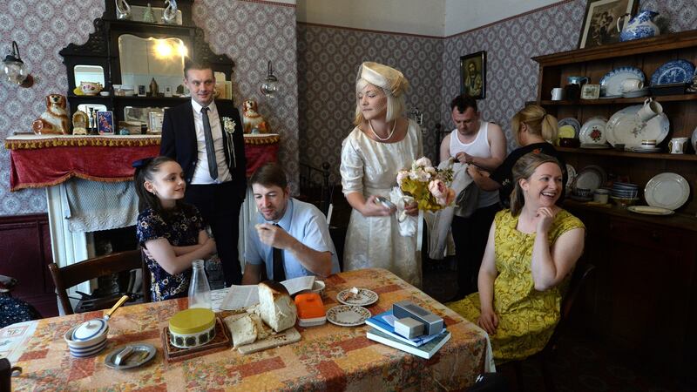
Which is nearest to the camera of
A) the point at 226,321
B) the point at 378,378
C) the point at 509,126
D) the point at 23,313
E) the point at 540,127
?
the point at 378,378

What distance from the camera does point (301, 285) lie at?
5.16 ft

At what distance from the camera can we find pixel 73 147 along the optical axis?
3354 mm

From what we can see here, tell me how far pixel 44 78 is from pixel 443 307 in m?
3.83

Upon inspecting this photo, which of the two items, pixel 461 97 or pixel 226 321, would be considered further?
pixel 461 97

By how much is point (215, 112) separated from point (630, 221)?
2.82m

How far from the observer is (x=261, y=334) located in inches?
50.5

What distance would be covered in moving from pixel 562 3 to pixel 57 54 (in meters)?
4.54

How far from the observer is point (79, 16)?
358cm

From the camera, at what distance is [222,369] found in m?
1.13

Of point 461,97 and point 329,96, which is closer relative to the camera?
point 461,97

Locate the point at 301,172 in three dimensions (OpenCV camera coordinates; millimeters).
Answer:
(-581, -282, 5129)

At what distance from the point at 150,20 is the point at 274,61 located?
3.73 ft

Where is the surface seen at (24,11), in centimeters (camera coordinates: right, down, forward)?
(-266, -152, 345)

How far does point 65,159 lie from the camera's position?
3.35 metres

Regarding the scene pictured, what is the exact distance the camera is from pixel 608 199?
10.2ft

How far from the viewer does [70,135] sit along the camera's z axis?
3453mm

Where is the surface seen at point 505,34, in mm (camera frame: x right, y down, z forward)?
(1715, -1763, 4574)

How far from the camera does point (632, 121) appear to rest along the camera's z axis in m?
3.09

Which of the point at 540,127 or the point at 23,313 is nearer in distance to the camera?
the point at 23,313

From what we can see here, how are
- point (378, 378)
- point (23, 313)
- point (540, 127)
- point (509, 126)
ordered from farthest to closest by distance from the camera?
point (509, 126) > point (540, 127) > point (23, 313) > point (378, 378)

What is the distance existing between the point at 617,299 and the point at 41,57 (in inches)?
190

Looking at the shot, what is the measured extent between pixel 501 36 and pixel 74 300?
5.01m
